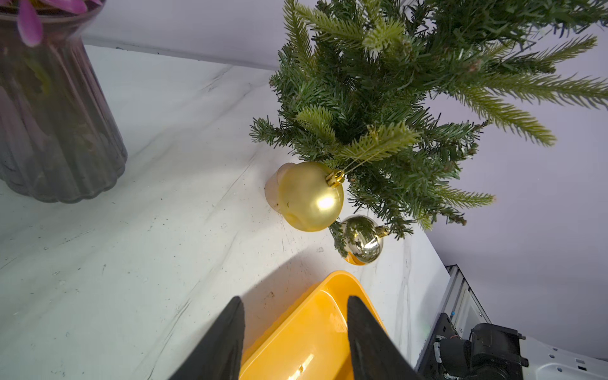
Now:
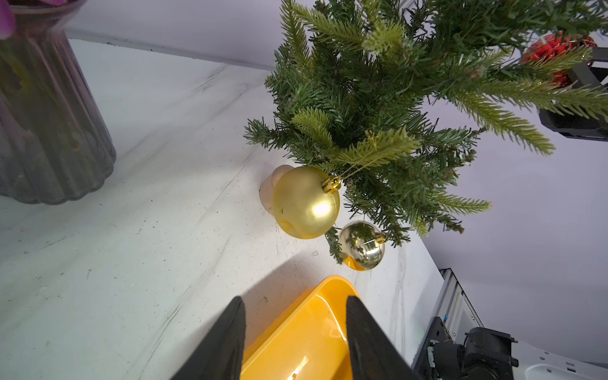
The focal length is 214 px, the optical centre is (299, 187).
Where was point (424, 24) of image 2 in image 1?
[425, 20]
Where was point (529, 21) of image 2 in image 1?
[528, 14]
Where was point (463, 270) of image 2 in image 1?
[470, 267]
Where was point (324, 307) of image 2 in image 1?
[330, 301]
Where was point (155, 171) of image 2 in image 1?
[164, 170]
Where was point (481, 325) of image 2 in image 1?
[488, 321]
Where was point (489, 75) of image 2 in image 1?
[490, 68]
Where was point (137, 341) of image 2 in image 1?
[150, 333]
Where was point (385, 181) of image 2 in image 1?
[388, 176]
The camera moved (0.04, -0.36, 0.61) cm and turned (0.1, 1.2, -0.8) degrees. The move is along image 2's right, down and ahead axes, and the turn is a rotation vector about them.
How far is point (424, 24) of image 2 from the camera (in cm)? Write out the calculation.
Same point in image 1: (425, 20)
Lens distortion: small, but non-square pixels can throw off triangulation
Depth by eye: about 19.7 cm
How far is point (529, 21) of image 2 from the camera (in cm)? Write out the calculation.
Same point in image 1: (528, 14)
Lens distortion: small, but non-square pixels can throw off triangulation
Depth by eye: about 14.2 cm
